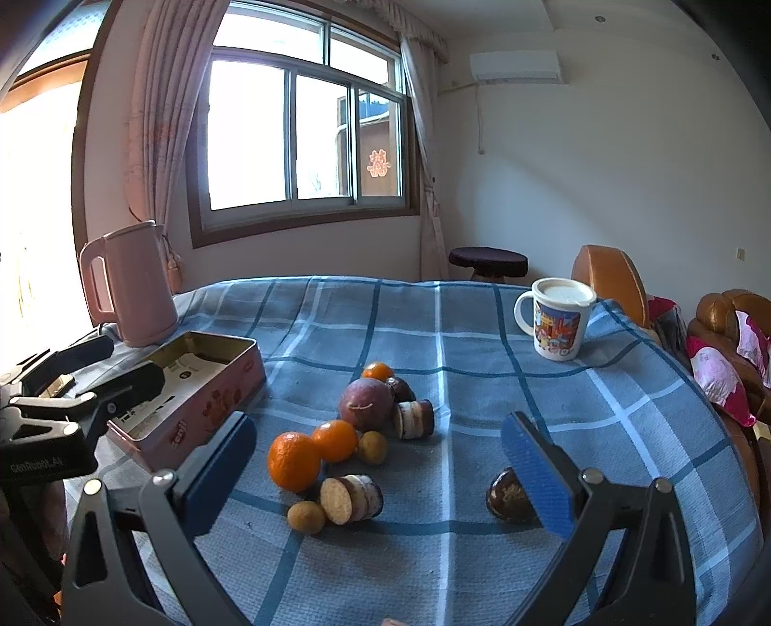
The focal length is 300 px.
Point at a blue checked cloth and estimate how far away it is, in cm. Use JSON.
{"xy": [392, 568], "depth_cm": 14.2}
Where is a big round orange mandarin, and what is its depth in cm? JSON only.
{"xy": [293, 455], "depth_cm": 19.1}
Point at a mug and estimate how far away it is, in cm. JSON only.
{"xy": [563, 303], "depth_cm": 32.1}
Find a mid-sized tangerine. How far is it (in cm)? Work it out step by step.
Position in the image: (378, 370)
Endpoints: (364, 368), (393, 374)
Apparent size = √((393 − 364)² + (374 − 368)²) = 30 px
Real size ≈ 3.3 cm
Depth = focal length × real size ÷ apparent size = 300 × 3.3 ÷ 30 = 33.0 cm
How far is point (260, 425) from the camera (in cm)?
26.9
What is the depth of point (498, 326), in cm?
44.3
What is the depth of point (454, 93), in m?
1.998
